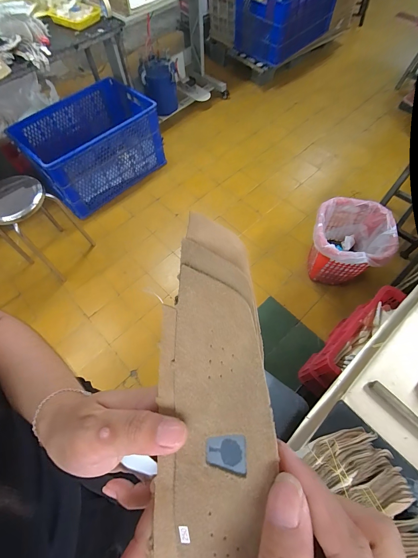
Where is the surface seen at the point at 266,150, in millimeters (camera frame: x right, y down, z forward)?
(413, -919, 1919)

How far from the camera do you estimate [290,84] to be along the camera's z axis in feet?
7.52

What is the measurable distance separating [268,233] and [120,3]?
1418 mm

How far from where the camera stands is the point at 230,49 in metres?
2.23

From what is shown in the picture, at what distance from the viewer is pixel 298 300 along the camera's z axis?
1480mm

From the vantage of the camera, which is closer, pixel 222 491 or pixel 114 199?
pixel 222 491

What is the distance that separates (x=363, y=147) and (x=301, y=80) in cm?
89.7

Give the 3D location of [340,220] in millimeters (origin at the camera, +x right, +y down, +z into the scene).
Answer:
(671, -297, 1362)

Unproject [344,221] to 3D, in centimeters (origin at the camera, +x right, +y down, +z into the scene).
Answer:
(69.3, -29.2, 136.5)

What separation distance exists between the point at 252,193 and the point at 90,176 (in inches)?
40.63

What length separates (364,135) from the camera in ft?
6.43

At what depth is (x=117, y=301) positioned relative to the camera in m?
1.48

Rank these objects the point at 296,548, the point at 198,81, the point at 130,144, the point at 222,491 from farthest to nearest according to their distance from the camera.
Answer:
the point at 198,81
the point at 130,144
the point at 222,491
the point at 296,548

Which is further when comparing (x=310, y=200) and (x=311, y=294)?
(x=310, y=200)

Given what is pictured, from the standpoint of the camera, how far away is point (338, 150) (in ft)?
6.32

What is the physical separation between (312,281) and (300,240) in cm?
27.6

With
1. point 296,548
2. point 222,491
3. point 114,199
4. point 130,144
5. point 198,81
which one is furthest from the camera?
point 198,81

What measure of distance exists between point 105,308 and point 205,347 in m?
1.44

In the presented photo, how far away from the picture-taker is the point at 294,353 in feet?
4.39

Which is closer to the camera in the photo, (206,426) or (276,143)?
(206,426)

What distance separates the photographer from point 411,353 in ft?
2.02

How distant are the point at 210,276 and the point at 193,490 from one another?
0.11m

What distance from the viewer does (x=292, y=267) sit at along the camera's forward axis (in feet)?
5.10
